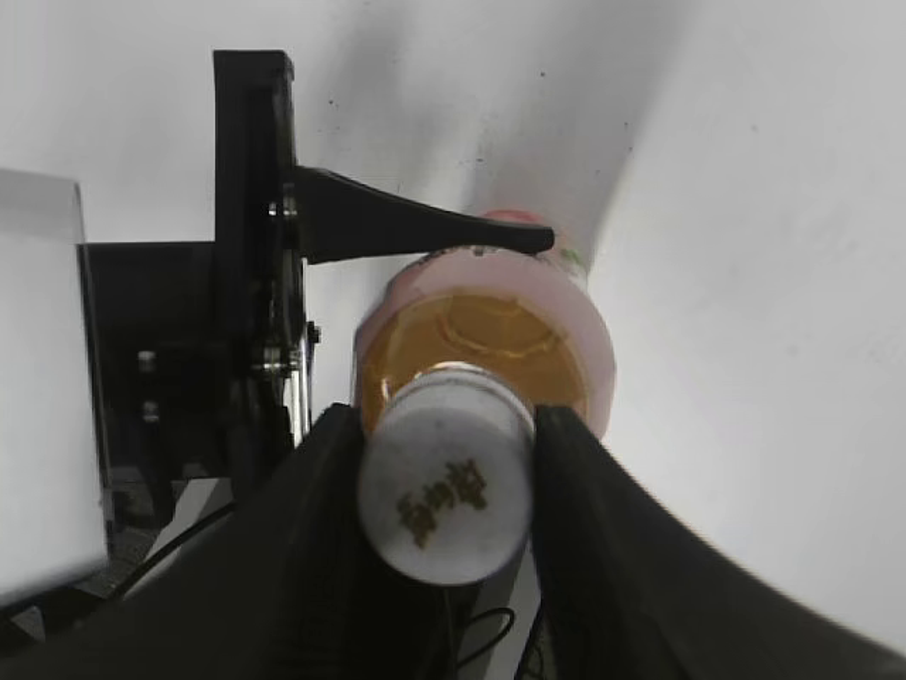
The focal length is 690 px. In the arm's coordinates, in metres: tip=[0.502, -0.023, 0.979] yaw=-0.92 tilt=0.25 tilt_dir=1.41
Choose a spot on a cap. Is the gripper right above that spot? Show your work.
Cap: pixel (446, 496)
Where the gripper would land: (449, 460)
Offset right in the image: about 0.001 m
Offset up in the image: about 0.000 m
Image right, in the arm's axes = (cos(yaw), sin(yaw)) = (cos(-0.92), sin(-0.92)) = (0.606, -0.796)
Image up, in the arm's axes = (-sin(yaw), cos(yaw)) = (0.796, 0.606)
Move = offset right * image right + offset up * image up = 0.001 * (0.606, -0.796) + 0.000 * (0.796, 0.606) = (0.001, -0.001) m
Target = tip + move = (0.502, -0.023) + (0.001, -0.001) = (0.503, -0.024) m
Distance to move = sqrt(0.001^2 + (-0.001)^2) = 0.001 m
Lined up (within 0.02 m)? 0.001 < 0.02, so yes
